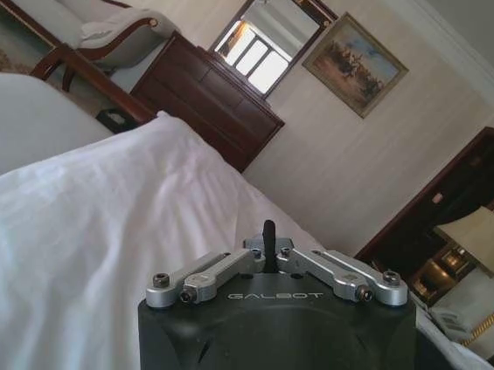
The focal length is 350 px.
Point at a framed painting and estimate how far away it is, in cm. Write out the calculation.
Location: (351, 62)
Edges: (324, 38), (385, 94)
Size in pixels = sqrt((385 - 324)**2 + (94 - 38)**2) = 83 px
True size ~ 80.0 cm
Depth = focal length * true size / size in pixels = 350 * 80.0 / 83 = 337.3 cm
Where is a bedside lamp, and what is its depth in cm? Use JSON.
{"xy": [483, 234], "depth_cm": 214.7}
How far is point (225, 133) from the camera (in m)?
2.943
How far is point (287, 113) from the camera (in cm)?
336.4
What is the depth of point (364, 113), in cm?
335.4
